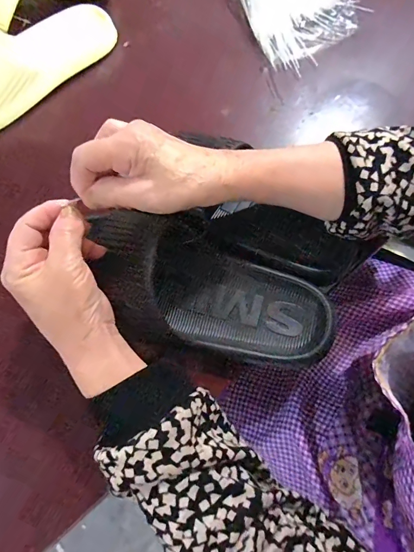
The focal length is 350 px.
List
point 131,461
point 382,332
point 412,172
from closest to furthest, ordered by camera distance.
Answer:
1. point 131,461
2. point 412,172
3. point 382,332

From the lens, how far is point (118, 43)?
452 millimetres

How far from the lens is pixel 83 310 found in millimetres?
258

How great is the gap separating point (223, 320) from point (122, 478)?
0.481 ft

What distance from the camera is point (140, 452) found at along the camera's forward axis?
0.825 feet

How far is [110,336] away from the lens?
10.98 inches

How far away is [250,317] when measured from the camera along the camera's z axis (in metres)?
0.33

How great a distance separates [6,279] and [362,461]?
42.3cm

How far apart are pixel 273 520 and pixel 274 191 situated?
0.837 feet

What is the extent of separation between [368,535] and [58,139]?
0.61 m

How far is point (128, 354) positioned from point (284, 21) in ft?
1.45

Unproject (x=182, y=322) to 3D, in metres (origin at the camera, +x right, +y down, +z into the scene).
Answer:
(-0.023, 0.041, 0.325)

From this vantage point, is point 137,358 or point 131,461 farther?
point 137,358

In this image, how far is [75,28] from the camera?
0.44m

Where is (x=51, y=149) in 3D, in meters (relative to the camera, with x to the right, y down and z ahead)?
(-0.217, -0.177, 0.483)

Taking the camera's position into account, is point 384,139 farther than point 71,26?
No

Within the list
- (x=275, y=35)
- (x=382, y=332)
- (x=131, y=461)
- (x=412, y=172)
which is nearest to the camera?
(x=131, y=461)

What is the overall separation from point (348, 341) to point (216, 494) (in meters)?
0.34

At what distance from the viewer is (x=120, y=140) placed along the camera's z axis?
0.24 m

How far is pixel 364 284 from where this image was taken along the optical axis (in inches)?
21.99

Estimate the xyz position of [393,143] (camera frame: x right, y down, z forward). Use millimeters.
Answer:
(154, -109, 288)

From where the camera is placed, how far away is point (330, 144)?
0.30 meters

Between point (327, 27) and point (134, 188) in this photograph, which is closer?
point (134, 188)
